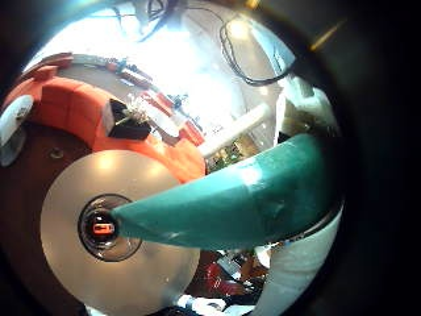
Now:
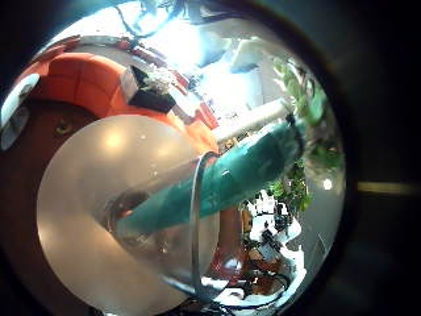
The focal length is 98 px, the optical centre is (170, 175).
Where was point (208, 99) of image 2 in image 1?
[194, 116]
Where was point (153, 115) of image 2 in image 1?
[131, 144]
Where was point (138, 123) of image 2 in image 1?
[111, 157]
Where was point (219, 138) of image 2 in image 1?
[205, 154]
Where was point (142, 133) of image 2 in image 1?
[114, 166]
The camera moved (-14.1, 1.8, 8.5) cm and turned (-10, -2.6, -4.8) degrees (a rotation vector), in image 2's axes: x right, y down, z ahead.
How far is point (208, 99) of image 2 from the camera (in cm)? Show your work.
Match in image 1: (194, 116)
Lens distortion: too large to triangulate
Depth ≈ 419.3 cm
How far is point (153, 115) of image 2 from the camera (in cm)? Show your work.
Match in image 1: (131, 144)
Lens distortion: too large to triangulate
Depth ≈ 65.5 cm
